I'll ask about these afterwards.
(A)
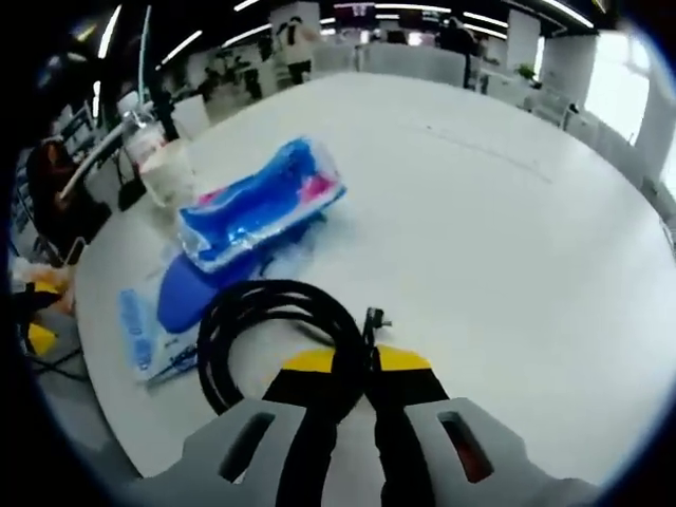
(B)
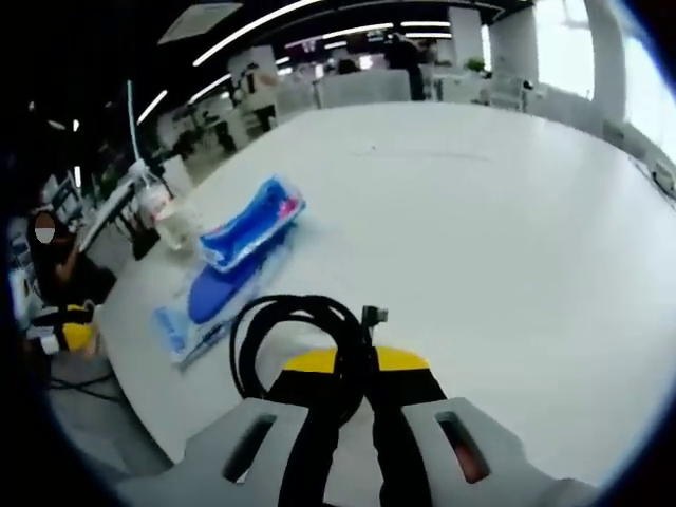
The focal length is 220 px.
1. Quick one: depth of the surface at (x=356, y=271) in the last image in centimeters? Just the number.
21.9
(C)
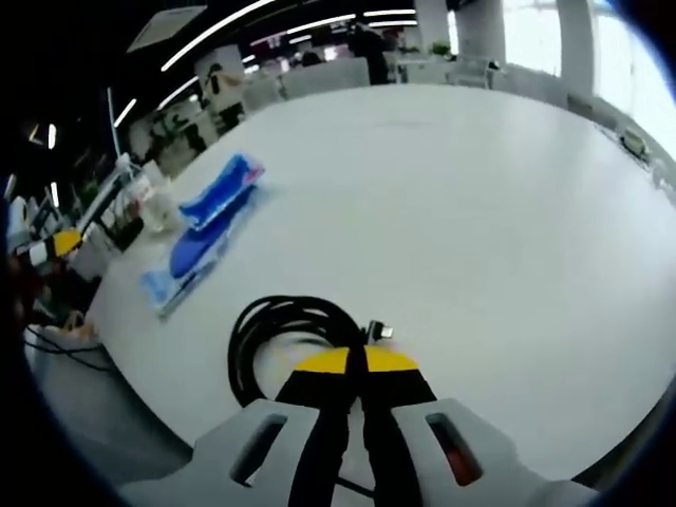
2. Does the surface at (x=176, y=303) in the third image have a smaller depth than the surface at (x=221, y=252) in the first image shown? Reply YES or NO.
NO
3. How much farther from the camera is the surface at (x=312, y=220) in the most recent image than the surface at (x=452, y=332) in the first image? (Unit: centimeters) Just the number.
11.7
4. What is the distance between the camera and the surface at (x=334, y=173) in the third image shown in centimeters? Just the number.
30.9
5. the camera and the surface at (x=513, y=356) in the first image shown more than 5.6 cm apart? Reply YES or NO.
YES
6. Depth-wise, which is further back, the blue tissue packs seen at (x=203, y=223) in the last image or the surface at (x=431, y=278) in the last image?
blue tissue packs seen at (x=203, y=223) in the last image
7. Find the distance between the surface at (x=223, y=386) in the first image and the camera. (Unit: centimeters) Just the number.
9.8
